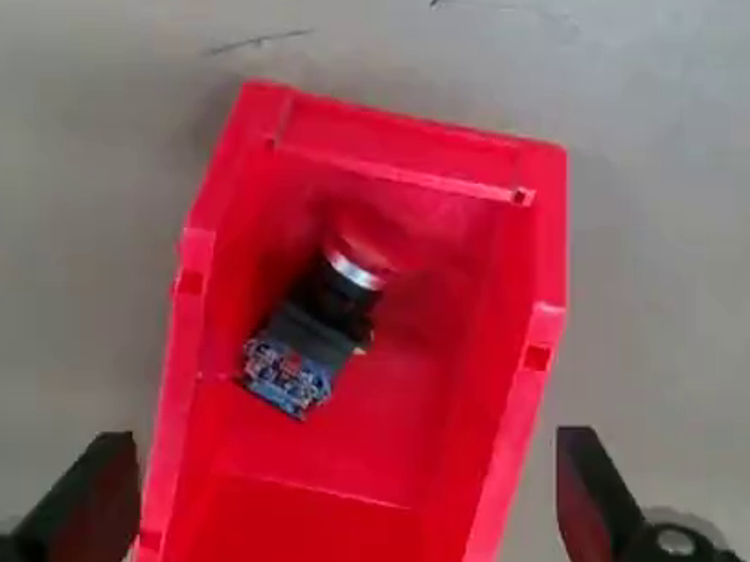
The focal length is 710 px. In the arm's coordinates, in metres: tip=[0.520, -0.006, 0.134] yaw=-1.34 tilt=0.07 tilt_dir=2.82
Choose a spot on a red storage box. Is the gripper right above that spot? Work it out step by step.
Red storage box: pixel (355, 368)
Going straight down, the gripper lands at: (380, 282)
Offset right in the image ≈ -0.012 m
Offset up in the image ≈ -0.041 m
Image right, in the arm's axes = (cos(yaw), sin(yaw)) = (cos(-1.34), sin(-1.34)) = (0.229, -0.973)
Image up, in the arm's axes = (-sin(yaw), cos(yaw)) = (0.973, 0.229)
Move = offset right × image right + offset up × image up = -0.012 × (0.229, -0.973) + (-0.041) × (0.973, 0.229) = (-0.043, 0.002) m
New position = tip + move = (0.520, -0.006) + (-0.043, 0.002) = (0.477, -0.004) m
Length of the move = √((-0.043)² + 0.002²) = 0.043 m
Lined up (within 0.02 m)? 0.043 ≥ 0.02, so no
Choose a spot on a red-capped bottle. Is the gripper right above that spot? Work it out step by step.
Red-capped bottle: pixel (313, 316)
Going straight down, the gripper lands at: (380, 282)
Offset right in the image ≈ -0.024 m
Offset up in the image ≈ -0.012 m
Image right, in the arm's axes = (cos(yaw), sin(yaw)) = (cos(-1.34), sin(-1.34)) = (0.229, -0.973)
Image up, in the arm's axes = (-sin(yaw), cos(yaw)) = (0.973, 0.229)
Move = offset right × image right + offset up × image up = -0.024 × (0.229, -0.973) + (-0.012) × (0.973, 0.229) = (-0.017, 0.021) m
New position = tip + move = (0.520, -0.006) + (-0.017, 0.021) = (0.503, 0.015) m
Length of the move = √((-0.017)² + 0.021²) = 0.027 m
Lined up (within 0.02 m)? 0.027 ≥ 0.02, so no
